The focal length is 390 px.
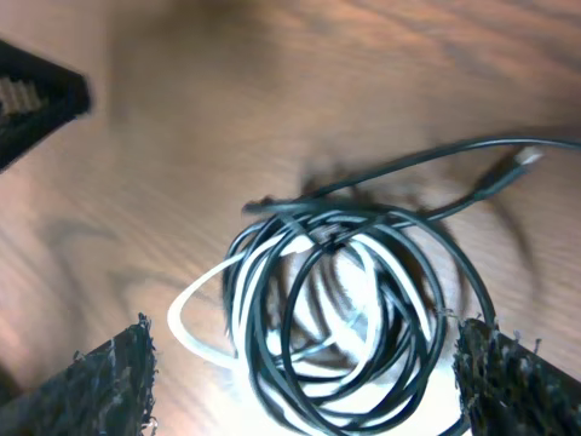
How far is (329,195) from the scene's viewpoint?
0.225 m

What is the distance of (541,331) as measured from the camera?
180 mm

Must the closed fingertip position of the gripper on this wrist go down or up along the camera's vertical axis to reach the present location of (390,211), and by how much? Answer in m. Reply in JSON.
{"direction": "up", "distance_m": 0.038}

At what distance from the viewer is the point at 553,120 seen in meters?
0.175

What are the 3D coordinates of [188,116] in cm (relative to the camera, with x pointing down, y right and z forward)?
(-7.0, -7.1, 27.2)

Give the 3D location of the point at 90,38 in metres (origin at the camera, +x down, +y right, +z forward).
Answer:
(-0.145, -0.161, 0.316)

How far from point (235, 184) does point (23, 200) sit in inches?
9.39

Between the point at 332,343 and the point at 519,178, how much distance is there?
0.433 ft

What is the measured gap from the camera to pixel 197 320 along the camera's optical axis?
0.274m

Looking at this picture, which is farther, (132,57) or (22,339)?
(22,339)

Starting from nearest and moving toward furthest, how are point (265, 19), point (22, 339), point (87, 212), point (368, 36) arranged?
point (368, 36), point (265, 19), point (87, 212), point (22, 339)

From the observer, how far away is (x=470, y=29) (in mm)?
189

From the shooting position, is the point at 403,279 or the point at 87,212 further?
the point at 87,212

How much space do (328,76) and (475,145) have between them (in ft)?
0.292

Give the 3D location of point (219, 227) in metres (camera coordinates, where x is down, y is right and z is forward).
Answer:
(0.006, -0.047, 0.262)

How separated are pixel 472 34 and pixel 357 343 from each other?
0.171 meters

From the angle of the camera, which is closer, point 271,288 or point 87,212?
point 271,288

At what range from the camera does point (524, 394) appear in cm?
6.4

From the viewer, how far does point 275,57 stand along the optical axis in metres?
0.239

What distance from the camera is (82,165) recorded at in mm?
324

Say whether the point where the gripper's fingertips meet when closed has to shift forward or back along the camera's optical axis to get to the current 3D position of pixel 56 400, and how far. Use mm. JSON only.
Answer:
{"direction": "back", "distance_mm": 29}

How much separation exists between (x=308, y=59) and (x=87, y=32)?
20.3 cm

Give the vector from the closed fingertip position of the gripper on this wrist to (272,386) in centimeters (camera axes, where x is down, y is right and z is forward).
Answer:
(6.2, -1.1, 13.0)

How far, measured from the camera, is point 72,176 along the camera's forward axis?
0.331 m

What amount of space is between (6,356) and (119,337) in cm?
40.1

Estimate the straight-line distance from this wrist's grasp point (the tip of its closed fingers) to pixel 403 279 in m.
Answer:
0.116

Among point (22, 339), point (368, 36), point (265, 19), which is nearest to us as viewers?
point (368, 36)
